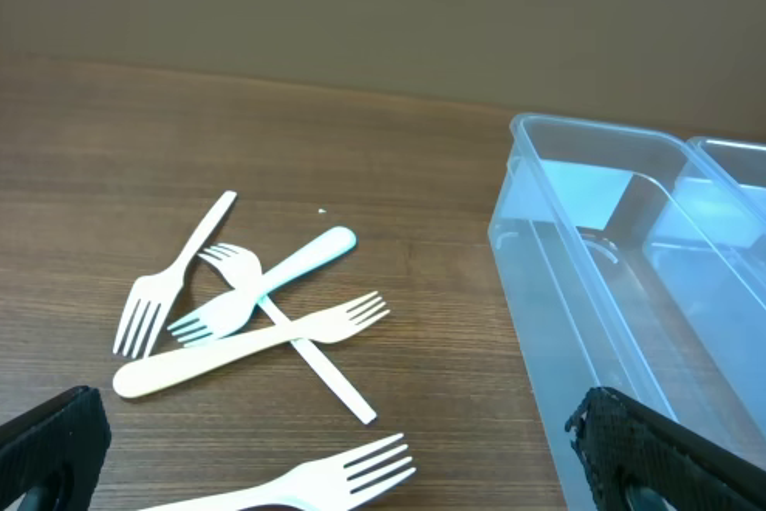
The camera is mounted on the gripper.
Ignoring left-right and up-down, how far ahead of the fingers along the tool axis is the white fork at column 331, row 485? 8.9 cm
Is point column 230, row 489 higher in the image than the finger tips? No
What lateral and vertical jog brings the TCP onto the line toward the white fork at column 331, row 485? Left 0.7 cm; down 13.8 cm
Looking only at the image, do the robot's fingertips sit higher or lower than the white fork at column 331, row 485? Higher
